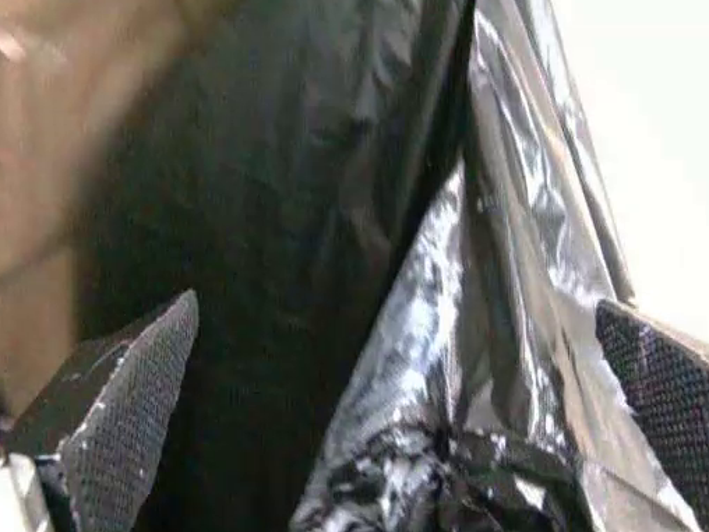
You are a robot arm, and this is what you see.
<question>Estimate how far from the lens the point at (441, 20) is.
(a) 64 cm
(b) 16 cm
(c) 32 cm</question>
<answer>b</answer>
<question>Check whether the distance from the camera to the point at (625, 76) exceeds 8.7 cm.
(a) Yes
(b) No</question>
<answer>a</answer>
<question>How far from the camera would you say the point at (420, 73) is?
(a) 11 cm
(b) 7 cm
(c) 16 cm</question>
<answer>c</answer>
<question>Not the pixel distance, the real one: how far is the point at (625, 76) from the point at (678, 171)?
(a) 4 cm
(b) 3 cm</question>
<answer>a</answer>
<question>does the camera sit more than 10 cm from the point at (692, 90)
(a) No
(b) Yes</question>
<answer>b</answer>
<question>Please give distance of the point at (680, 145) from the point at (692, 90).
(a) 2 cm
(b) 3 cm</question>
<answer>a</answer>
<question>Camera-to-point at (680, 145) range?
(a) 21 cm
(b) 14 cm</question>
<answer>a</answer>
